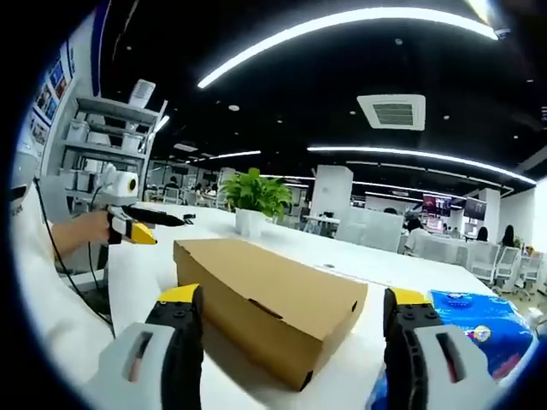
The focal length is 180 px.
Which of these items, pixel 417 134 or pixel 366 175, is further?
pixel 366 175

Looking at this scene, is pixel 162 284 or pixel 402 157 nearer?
pixel 162 284

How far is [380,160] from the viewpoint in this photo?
446.0cm

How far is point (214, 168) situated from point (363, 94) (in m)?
4.818

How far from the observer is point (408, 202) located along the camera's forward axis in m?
4.714

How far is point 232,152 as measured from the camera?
5.409 meters

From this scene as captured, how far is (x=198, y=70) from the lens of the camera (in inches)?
72.78

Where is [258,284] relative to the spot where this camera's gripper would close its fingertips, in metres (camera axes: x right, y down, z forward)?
(-0.045, 0.031, 0.062)

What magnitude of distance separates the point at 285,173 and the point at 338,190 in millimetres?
1817

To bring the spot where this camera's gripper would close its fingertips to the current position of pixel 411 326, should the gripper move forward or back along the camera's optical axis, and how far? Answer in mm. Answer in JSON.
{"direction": "back", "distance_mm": 77}

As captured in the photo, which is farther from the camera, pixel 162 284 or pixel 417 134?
pixel 417 134

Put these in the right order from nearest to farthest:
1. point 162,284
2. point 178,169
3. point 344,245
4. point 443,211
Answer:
point 162,284
point 344,245
point 443,211
point 178,169

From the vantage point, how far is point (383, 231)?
1.077 m

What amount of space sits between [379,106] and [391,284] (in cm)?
242.5

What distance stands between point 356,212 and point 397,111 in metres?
1.865

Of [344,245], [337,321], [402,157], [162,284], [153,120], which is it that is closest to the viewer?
[337,321]

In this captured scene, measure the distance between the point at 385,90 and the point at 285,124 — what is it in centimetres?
216.1

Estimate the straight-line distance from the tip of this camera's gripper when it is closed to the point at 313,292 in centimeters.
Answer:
7.3

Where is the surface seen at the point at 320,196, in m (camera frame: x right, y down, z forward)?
(0.999, -0.368, 5.455)

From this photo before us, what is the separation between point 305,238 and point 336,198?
180.14 inches

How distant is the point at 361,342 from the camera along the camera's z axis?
199mm

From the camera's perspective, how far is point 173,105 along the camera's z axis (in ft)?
9.105

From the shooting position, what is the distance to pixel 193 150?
505.1 centimetres

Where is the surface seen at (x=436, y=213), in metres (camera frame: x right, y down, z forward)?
(2.776, 0.111, 2.535)

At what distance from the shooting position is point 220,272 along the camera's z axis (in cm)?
19.8

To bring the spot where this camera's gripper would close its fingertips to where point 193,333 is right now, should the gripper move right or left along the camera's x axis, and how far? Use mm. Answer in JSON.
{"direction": "left", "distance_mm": 57}

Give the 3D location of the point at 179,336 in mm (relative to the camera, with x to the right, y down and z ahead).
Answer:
(-47, 56, 51)
